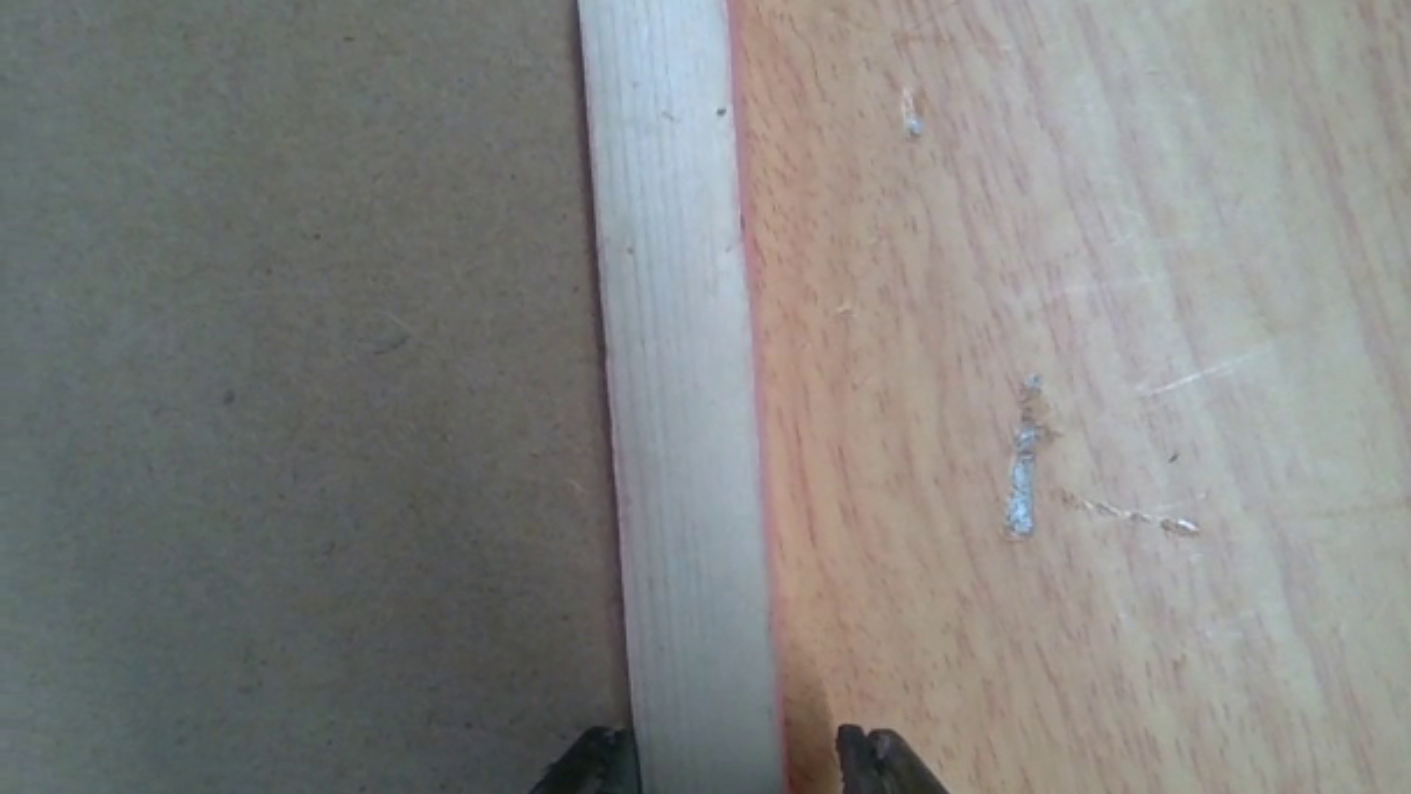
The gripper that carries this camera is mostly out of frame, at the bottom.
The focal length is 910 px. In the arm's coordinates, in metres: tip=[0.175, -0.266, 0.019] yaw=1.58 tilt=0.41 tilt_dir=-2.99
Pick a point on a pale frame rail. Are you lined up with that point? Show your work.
Pale frame rail: pixel (676, 373)
Going straight down, the gripper lands at: (747, 759)
Offset right in the picture: about -0.009 m
Offset up in the picture: about 0.043 m
Picture right, in the arm's axes = (cos(yaw), sin(yaw)) = (cos(1.58), sin(1.58)) = (-0.009, 1.000)
Picture up, in the arm's axes = (-sin(yaw), cos(yaw)) = (-1.000, -0.009)
Move = offset right * picture right + offset up * picture up = -0.009 * (-0.009, 1.000) + 0.043 * (-1.000, -0.009) = (-0.043, -0.009) m
New position = tip + move = (0.175, -0.266) + (-0.043, -0.009) = (0.132, -0.275) m
Length of the move = sqrt((-0.043)^2 + (-0.009)^2) = 0.044 m
Lined up (within 0.02 m)? 0.044 >= 0.02, so no
